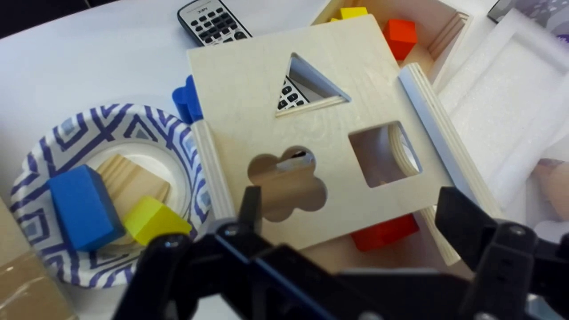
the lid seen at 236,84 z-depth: 19 cm
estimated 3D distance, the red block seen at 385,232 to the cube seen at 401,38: 20 cm
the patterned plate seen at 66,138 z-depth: 28 cm
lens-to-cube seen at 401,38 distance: 32 cm
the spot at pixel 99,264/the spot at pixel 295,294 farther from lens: the spot at pixel 99,264
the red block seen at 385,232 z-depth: 23 cm
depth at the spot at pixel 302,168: 19 cm
